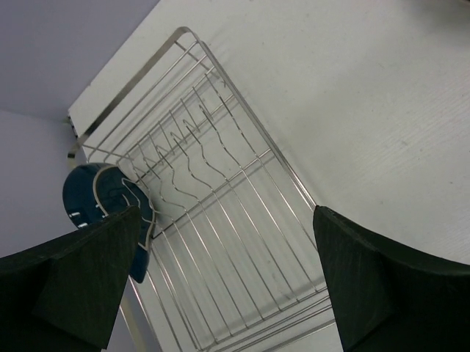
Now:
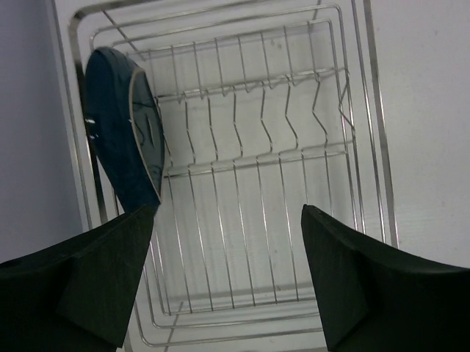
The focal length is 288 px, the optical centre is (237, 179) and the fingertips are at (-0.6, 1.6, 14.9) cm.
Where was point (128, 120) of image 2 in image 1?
[96, 205]
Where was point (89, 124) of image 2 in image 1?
[75, 216]
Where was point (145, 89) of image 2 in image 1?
[119, 178]
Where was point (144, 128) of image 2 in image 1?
[123, 204]
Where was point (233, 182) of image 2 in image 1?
[207, 221]
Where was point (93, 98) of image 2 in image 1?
[75, 198]
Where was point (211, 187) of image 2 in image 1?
[194, 231]
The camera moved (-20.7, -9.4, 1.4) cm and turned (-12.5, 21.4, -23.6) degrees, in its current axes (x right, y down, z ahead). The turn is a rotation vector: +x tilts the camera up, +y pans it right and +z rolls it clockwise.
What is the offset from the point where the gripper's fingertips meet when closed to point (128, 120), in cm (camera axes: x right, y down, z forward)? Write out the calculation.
Same point in image 1: (96, 205)
Lens distortion: small
Without the rotation = (96, 205) rotated by (12.5, -21.4, 23.6) degrees = (-65, 33)
Disparity in x = -65 - 128 = -193 px
Pixels from centre = -65 - 237 = -302 px
Depth = (focal length · move right - pixels from centre · move ahead) / disparity = (288 · (-20.7) - (-302) · 1.4) / (-193) = (-5961.6 - (-422.8)) / (-193) = -5538.8 / (-193) = 28.7 cm
Right of the camera = (x - centre x) · depth / focal length = (128 - 237) · 28.7 / 288 = -10.9 cm
Down from the camera = (y - centre y) · depth / focal length = (120 - 179) · 28.7 / 288 = -5.9 cm
From the fingertips = (right, down, depth) - fingertips = (-10.9, -5.9, 28.7) - (-0.6, 1.6, 14.9) = (-10.3, -7.5, 13.8) cm
Between the fingers? no
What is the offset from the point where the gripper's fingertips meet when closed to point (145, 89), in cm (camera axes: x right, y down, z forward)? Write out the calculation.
Same point in image 1: (119, 178)
Lens distortion: small
Without the rotation = (119, 178) rotated by (12.5, -21.4, 23.6) degrees = (-16, 15)
Disparity in x = -16 - 145 = -161 px
Pixels from centre = -16 - 237 = -253 px
Depth = (focal length · move right - pixels from centre · move ahead) / disparity = (288 · (-20.7) - (-253) · 1.4) / (-161) = (-5961.6 - (-354.2)) / (-161) = -5607.4 / (-161) = 34.8 cm
Right of the camera ≈ -11.2 cm
Down from the camera ≈ -11.0 cm
From the fingertips = (right, down, depth) - fingertips = (-11.2, -11.0, 34.8) - (-0.6, 1.6, 14.9) = (-10.6, -12.6, 19.9) cm
Between the fingers? no
